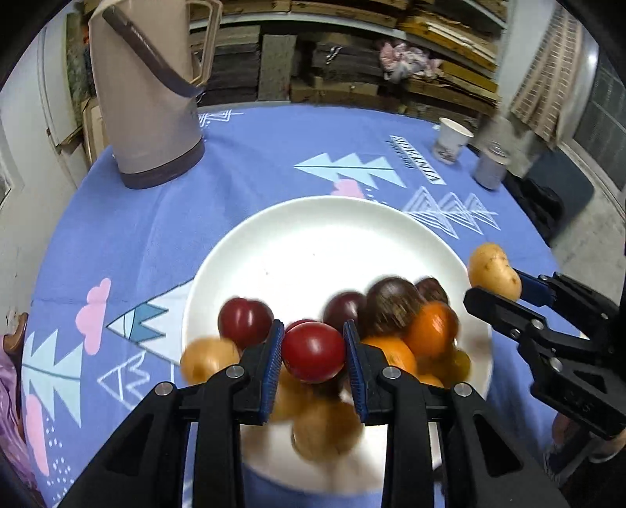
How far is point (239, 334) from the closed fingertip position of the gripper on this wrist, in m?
0.05

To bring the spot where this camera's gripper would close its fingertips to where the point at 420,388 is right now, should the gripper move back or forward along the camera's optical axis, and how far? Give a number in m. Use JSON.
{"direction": "back", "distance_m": 0.063}

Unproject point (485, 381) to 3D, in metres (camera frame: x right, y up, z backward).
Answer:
(0.140, -0.094, -0.144)

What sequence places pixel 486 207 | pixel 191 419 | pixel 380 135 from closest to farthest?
pixel 191 419 < pixel 486 207 < pixel 380 135

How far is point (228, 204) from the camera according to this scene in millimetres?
270

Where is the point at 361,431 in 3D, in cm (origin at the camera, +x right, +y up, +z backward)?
(2.9, -10.2, -12.1)

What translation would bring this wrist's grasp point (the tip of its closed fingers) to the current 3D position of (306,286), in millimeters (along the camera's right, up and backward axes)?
(-6, 17, -81)

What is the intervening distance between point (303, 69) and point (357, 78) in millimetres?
395

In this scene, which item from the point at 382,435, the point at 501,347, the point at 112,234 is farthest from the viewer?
the point at 112,234

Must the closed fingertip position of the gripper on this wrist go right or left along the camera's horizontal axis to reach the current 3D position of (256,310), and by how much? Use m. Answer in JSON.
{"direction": "left", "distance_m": 0.038}

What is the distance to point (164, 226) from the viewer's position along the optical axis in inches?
9.60

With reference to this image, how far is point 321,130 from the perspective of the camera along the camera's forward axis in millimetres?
408

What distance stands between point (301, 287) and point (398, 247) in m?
0.11

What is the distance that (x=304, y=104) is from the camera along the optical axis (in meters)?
1.07

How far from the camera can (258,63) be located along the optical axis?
0.86 meters

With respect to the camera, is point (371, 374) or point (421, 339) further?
point (421, 339)

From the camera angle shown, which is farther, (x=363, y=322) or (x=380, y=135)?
(x=380, y=135)

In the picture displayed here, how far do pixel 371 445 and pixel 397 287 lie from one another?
121 mm

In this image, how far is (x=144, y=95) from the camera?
0.594ft

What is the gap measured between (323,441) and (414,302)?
0.346ft

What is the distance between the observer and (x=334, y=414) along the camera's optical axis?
117mm

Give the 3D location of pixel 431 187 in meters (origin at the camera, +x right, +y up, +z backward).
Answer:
(0.191, 0.128, -0.345)

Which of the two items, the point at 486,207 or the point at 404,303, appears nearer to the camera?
the point at 404,303

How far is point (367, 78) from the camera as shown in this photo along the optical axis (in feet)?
3.20

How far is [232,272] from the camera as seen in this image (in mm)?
197

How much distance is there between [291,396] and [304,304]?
85 millimetres

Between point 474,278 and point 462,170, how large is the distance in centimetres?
41.2
